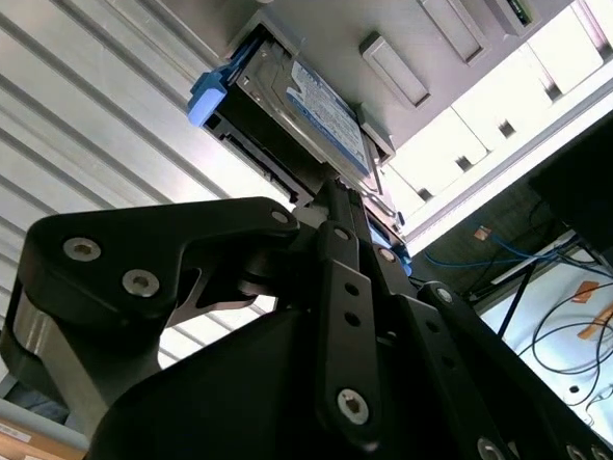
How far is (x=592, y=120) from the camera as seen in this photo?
1.021 ft

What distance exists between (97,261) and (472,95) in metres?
0.298

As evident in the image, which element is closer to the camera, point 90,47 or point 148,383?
point 148,383

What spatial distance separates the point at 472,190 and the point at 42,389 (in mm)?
333

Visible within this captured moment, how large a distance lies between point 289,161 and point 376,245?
59 millimetres

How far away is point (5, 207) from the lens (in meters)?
0.356

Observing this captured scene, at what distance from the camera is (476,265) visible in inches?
54.95

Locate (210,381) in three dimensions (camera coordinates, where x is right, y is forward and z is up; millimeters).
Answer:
(-15, 66, -24)

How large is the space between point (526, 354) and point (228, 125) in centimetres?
158.8

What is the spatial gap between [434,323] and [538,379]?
0.030 metres

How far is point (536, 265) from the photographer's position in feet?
4.170

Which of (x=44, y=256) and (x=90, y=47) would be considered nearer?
(x=44, y=256)

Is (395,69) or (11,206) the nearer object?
(395,69)

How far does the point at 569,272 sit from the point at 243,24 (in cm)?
131.3

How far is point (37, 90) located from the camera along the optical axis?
30.3 cm

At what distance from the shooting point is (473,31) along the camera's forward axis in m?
0.264

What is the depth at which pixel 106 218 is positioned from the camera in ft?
0.277

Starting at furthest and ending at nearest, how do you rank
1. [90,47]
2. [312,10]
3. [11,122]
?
[11,122]
[90,47]
[312,10]

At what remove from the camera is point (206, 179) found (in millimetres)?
341

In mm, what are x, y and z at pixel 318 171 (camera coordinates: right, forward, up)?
(5, 171, 24)

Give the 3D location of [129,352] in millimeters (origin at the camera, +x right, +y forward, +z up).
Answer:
(-32, 74, -22)

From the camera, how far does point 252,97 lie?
6.01 inches

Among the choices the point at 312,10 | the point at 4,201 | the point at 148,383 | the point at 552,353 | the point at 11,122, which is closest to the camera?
the point at 148,383
